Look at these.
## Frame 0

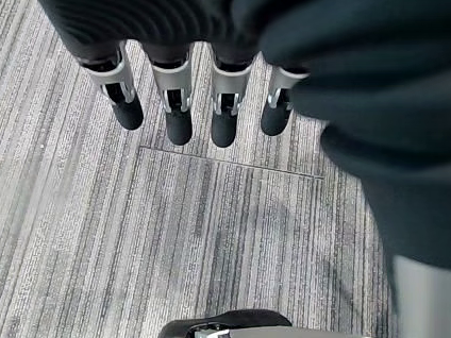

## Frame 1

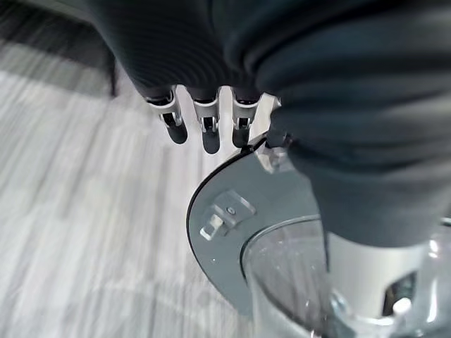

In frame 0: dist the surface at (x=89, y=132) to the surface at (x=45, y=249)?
17.8 centimetres
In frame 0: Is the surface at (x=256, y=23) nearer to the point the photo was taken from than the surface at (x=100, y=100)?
yes
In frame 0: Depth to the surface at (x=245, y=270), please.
45.6 centimetres
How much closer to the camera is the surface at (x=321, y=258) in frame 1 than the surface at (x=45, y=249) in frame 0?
26.5 centimetres
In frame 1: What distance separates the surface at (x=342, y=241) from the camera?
8.3 centimetres
